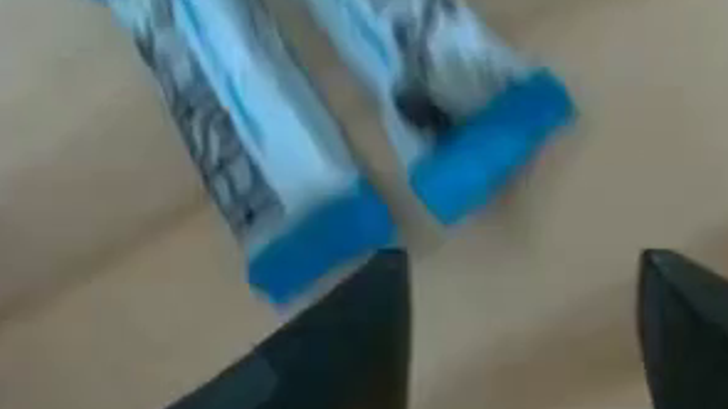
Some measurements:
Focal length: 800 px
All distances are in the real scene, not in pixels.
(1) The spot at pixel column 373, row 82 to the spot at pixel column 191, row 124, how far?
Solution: 1.7 inches
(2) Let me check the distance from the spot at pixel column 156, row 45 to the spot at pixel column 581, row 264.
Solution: They're about 3.9 inches apart.
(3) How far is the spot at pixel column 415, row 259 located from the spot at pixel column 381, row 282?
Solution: The distance is about 2.8 inches.
